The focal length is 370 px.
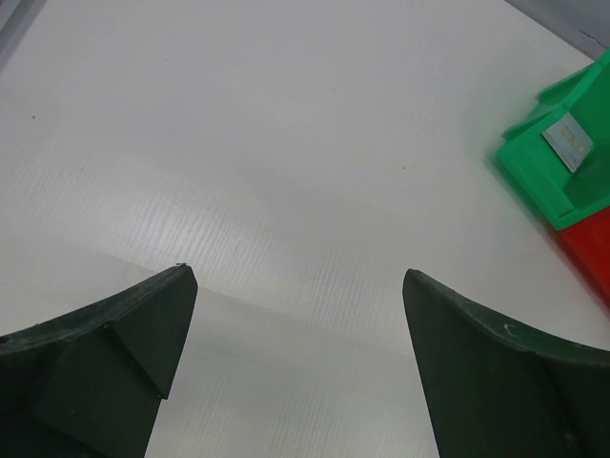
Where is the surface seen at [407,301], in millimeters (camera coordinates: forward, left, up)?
(142, -37, -28)

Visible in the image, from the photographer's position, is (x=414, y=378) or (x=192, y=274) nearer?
(x=192, y=274)

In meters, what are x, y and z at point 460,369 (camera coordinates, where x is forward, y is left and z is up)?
(0.091, -0.037, -0.035)

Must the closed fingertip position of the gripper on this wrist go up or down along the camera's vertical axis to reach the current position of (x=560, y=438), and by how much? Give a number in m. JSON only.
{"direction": "down", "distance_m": 0.017}

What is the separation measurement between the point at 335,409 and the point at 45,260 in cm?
27.4

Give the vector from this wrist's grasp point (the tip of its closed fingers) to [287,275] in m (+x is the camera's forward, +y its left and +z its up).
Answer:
(0.193, 0.015, -0.026)

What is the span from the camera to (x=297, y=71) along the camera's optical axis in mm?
373

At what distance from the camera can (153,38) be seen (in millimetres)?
334

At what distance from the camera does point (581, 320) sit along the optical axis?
44.7 cm

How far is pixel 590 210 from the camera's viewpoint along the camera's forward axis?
402 millimetres

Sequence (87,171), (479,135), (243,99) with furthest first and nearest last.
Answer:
(479,135) > (243,99) > (87,171)

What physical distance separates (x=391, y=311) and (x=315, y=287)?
0.083 meters

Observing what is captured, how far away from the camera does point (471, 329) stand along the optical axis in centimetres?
8.6

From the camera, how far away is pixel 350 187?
373 mm

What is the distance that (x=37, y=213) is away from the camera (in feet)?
0.949

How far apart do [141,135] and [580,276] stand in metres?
0.515

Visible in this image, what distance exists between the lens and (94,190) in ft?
0.995

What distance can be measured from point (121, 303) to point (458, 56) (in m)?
0.471

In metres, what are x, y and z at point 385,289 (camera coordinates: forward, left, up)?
(0.371, -0.076, -0.060)

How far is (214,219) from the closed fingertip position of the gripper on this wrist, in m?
0.197

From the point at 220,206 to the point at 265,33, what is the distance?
180mm

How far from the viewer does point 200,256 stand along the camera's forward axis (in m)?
0.321

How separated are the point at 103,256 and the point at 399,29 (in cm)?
38.6

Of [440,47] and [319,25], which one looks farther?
[440,47]

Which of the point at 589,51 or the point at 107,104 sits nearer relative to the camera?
the point at 107,104

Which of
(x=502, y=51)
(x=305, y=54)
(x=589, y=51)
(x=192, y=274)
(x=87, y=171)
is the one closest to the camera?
(x=192, y=274)

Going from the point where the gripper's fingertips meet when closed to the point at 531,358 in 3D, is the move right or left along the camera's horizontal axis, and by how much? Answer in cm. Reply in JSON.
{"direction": "right", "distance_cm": 4.3}
